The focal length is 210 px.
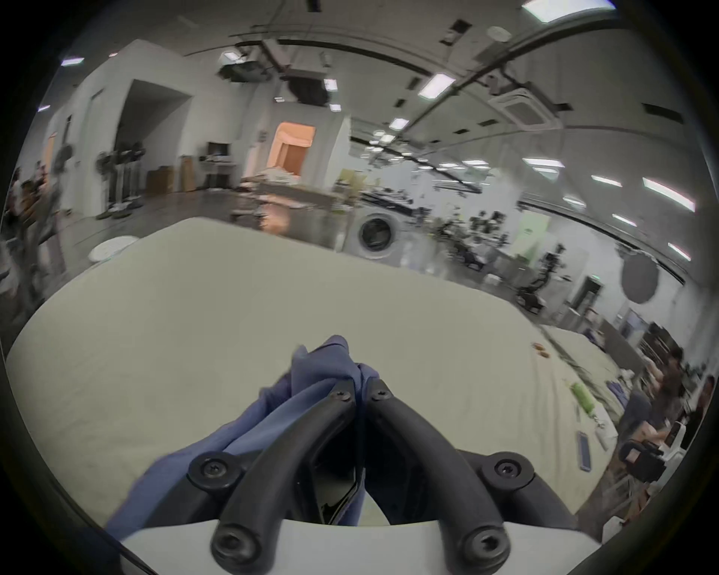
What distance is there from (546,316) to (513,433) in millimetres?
5154

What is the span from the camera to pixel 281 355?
1.256 ft

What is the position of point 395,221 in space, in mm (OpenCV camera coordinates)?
(354, -669, 2032)

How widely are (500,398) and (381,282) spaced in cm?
59.2

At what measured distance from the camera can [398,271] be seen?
1.024m

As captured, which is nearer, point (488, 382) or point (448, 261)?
point (488, 382)

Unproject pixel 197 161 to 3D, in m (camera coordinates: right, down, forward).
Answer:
(-4.099, -3.211, 3.683)

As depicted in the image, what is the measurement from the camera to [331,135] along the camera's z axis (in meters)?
5.452

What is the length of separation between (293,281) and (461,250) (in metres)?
5.417

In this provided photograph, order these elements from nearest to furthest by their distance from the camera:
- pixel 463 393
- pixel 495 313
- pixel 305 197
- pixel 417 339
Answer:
pixel 463 393
pixel 417 339
pixel 495 313
pixel 305 197

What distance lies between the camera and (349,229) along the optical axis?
2057 millimetres

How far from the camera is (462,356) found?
561 millimetres

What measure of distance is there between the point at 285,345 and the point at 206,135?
629.5cm

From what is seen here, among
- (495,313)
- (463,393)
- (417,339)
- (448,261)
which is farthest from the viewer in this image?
(448,261)

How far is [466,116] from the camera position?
594.3 cm

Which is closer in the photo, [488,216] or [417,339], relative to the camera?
[417,339]

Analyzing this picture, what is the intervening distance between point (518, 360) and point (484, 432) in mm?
434

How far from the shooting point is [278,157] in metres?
5.678

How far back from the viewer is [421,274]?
109.1 centimetres

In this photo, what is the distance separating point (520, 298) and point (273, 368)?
4.758m

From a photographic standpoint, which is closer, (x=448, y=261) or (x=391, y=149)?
(x=448, y=261)

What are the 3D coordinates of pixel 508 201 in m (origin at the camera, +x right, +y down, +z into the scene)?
(5.163, -3.016, 5.835)

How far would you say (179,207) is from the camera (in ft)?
8.514
